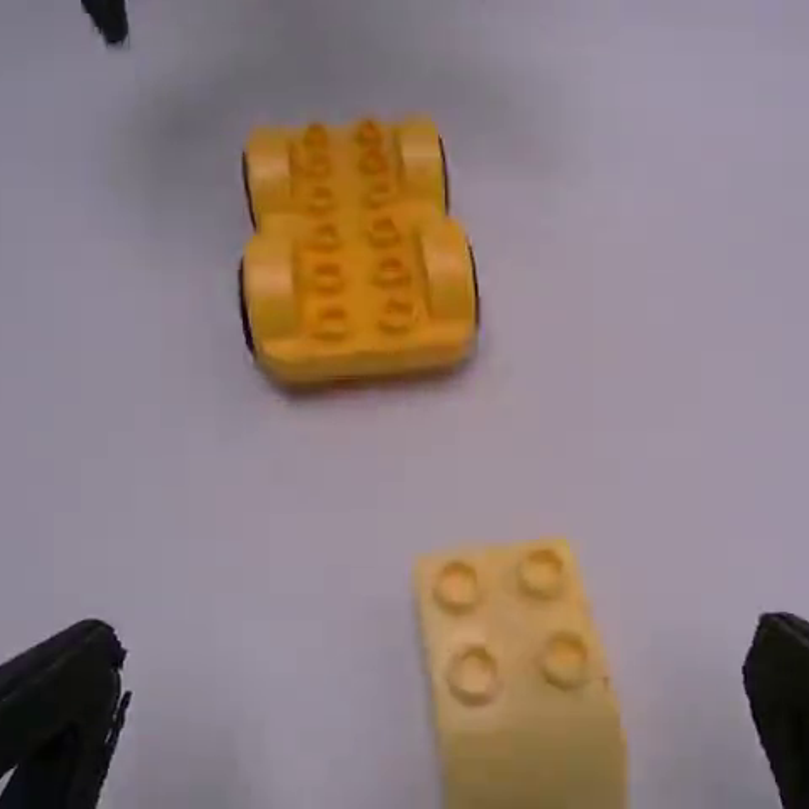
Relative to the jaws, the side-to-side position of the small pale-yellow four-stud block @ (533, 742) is 1.6 cm right.
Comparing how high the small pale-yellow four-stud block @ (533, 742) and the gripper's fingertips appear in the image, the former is lower.
